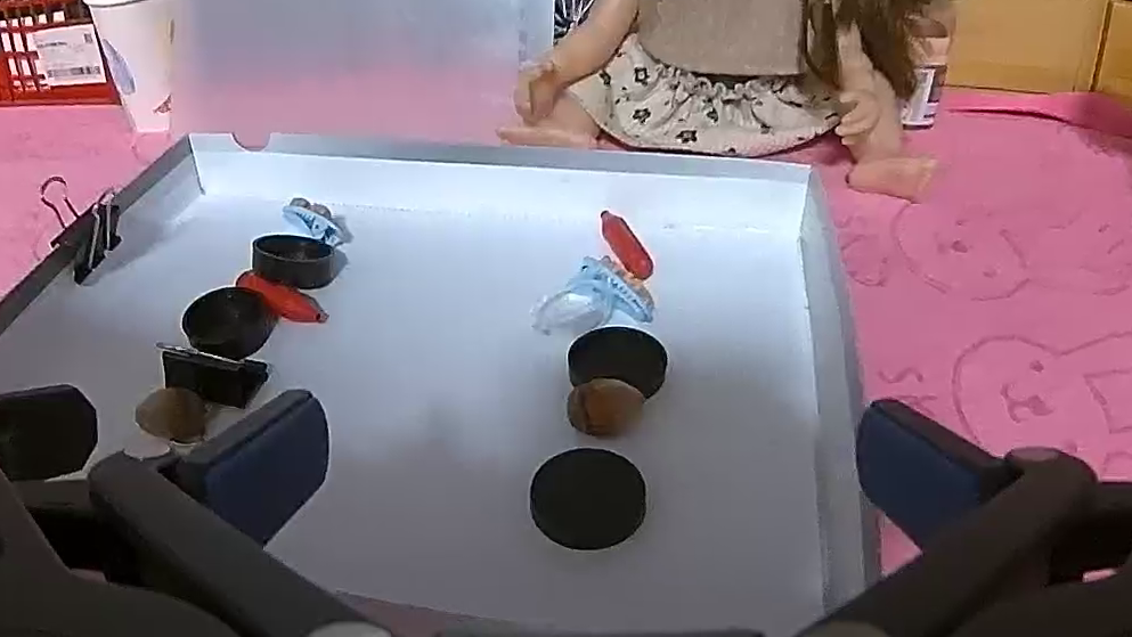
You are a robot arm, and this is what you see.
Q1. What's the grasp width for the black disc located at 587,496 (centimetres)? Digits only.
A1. 3.3

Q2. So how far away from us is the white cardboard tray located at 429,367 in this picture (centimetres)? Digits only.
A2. 29.2

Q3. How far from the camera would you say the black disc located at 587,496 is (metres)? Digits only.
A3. 0.236

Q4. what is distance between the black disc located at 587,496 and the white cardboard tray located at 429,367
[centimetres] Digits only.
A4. 8.4

